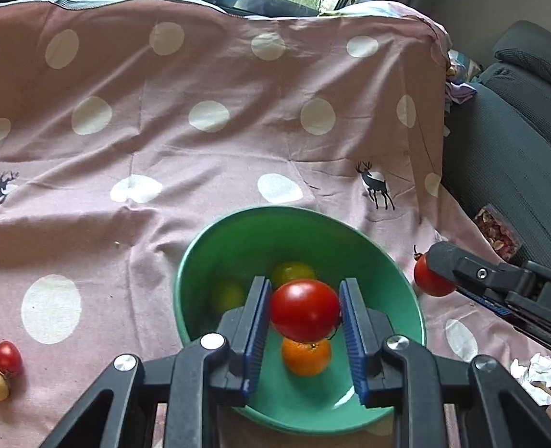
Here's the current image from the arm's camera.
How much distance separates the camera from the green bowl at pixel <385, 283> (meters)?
0.274 meters from the camera.
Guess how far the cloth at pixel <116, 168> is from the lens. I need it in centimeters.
Close to 35.5 centimeters.
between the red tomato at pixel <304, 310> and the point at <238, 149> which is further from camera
The more distant is the point at <238, 149>.
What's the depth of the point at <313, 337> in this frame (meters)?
About 0.109 meters.
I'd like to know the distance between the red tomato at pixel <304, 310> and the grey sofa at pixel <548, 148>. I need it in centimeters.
I get 84.9 centimeters.
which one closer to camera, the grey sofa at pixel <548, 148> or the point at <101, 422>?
Going with the point at <101, 422>.
